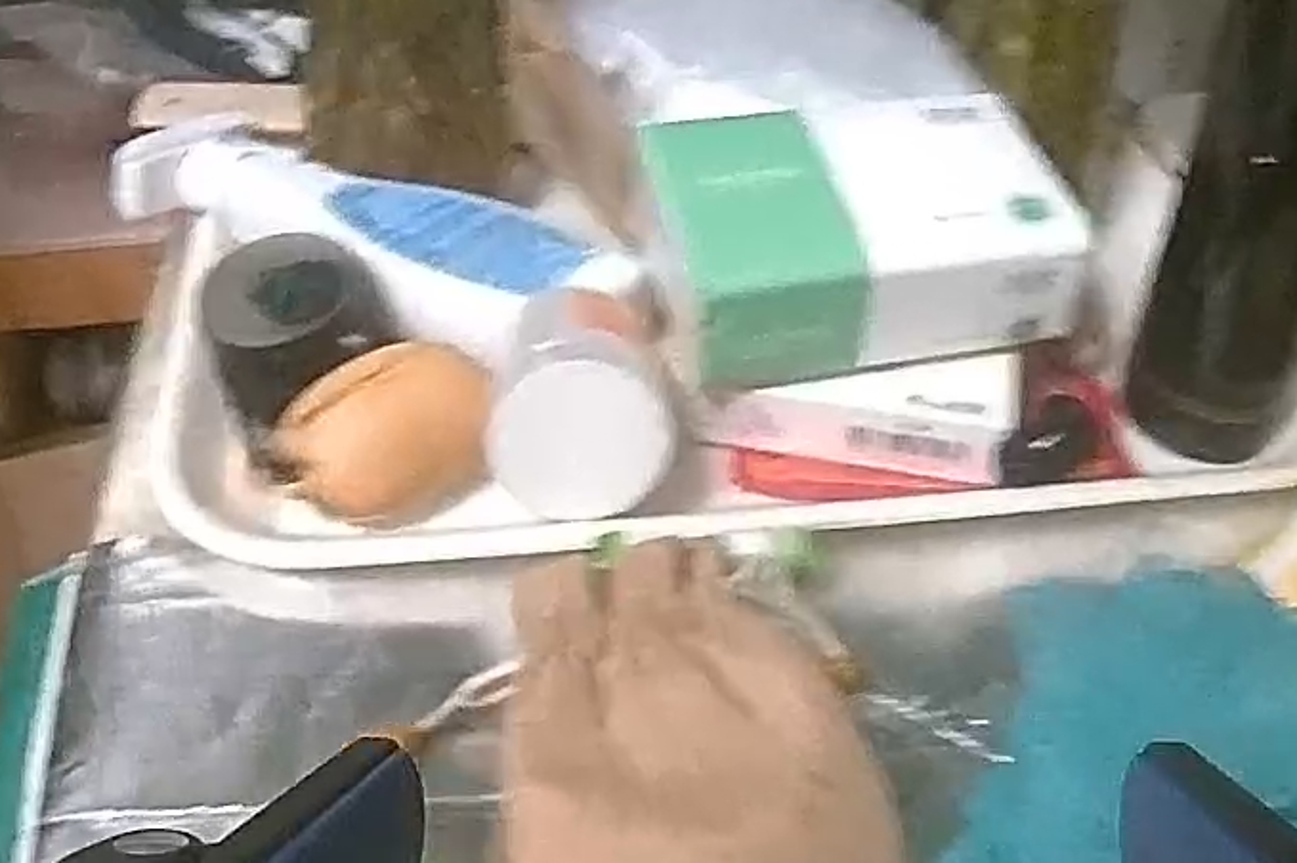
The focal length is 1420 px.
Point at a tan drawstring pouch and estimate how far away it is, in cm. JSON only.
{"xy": [694, 808], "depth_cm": 33.6}
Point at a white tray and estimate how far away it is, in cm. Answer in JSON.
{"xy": [207, 482], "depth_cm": 42.4}
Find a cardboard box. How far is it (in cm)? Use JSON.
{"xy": [906, 231], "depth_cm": 43.6}
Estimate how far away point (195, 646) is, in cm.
39.0
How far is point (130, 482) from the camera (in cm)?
43.5
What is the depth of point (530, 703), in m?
0.356
